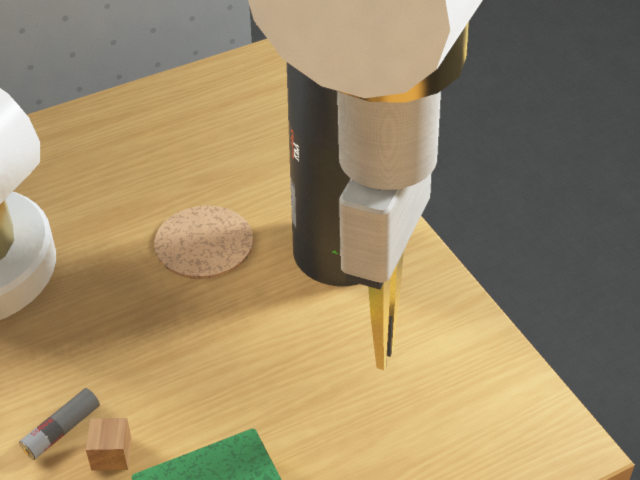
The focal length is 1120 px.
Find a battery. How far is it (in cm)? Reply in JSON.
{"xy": [59, 423], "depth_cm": 85.0}
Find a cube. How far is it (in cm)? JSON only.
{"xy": [108, 444], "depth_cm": 82.4}
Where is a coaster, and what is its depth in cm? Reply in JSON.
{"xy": [203, 242], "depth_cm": 100.1}
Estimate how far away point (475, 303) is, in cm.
95.4
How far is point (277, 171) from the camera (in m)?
1.07
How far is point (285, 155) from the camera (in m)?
1.09
